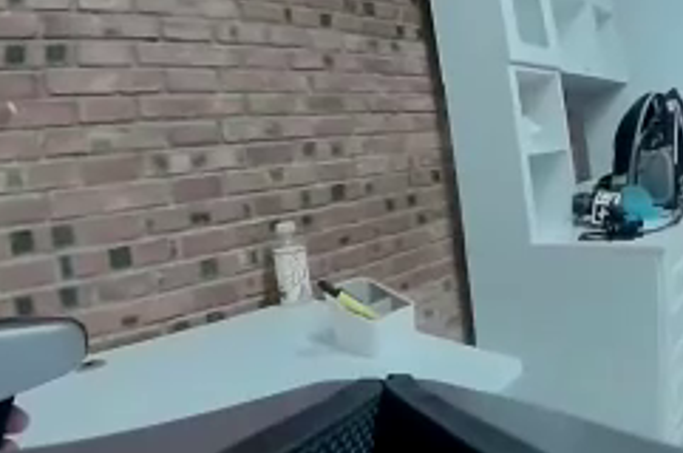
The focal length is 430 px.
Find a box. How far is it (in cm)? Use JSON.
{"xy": [364, 338], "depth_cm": 59.5}
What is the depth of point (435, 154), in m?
1.352
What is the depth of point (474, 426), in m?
0.081
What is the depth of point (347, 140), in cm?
113.3
